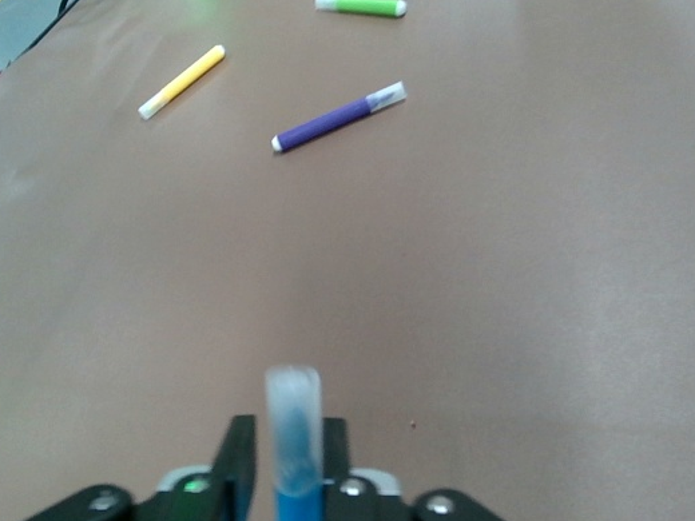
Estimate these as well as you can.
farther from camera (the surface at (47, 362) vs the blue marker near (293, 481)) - The surface at (47, 362)
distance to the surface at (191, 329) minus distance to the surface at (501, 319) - 71 millimeters
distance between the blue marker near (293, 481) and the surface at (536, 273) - 242 millimeters
